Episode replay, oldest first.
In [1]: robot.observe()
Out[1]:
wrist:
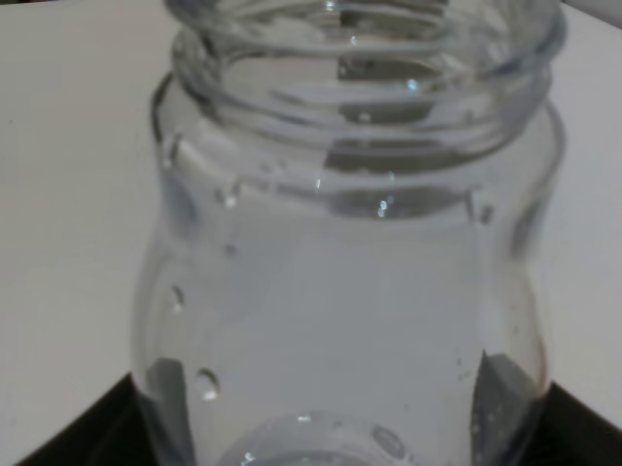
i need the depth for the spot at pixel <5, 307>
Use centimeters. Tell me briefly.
Maybe 22.8 centimetres.
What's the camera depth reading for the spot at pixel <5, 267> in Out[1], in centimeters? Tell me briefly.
Depth: 24.4 centimetres.
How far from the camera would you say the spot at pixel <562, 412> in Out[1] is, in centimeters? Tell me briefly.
About 9.2 centimetres.
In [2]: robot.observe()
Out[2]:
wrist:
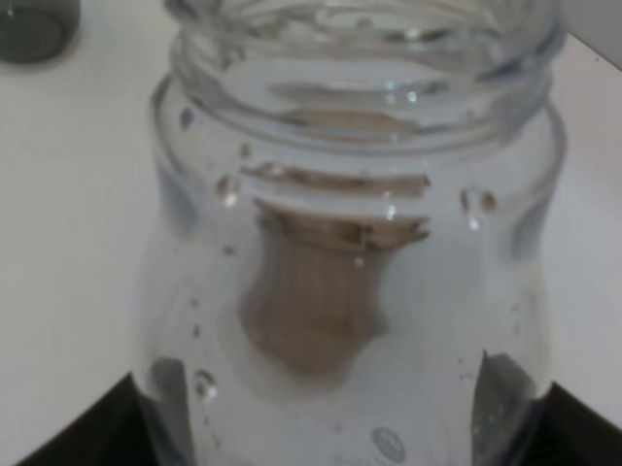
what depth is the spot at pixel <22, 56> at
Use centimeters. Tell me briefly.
That's 33.1 centimetres.
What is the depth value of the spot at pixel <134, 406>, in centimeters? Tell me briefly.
10.9 centimetres or so.
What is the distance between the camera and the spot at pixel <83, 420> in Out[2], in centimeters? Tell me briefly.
About 9.8 centimetres.
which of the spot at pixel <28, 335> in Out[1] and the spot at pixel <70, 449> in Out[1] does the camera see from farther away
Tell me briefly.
The spot at pixel <28, 335> in Out[1], by depth.
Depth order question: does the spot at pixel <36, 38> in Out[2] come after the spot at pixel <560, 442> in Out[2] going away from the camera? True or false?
true
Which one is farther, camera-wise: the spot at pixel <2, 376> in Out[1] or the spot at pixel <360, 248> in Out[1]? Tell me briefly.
The spot at pixel <360, 248> in Out[1].
